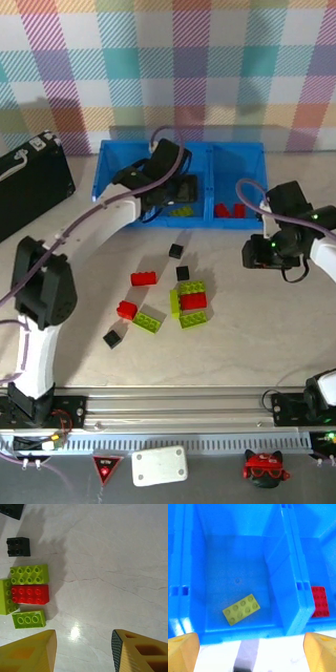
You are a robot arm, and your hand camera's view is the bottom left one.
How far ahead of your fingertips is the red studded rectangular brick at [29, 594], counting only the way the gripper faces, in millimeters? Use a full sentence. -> Depth-wise, along the approach, the red studded rectangular brick at [29, 594] lies in front of the fingers by 150mm.
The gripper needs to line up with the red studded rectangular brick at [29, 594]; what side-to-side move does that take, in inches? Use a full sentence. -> In the left-right direction, the red studded rectangular brick at [29, 594] is displaced from the claw by 3.6in to the left.
